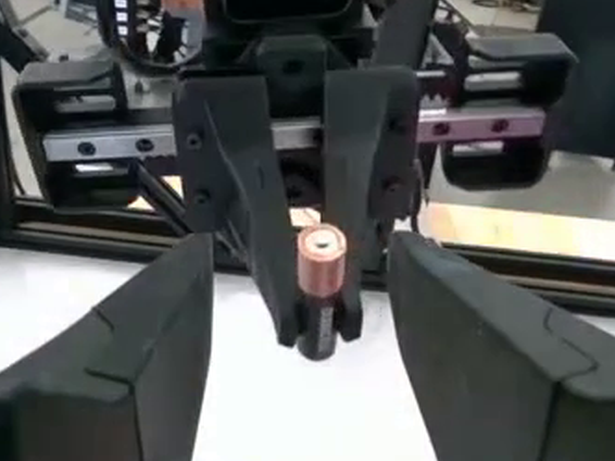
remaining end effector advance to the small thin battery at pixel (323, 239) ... 3.1cm
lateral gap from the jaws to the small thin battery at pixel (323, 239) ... right 0.8cm
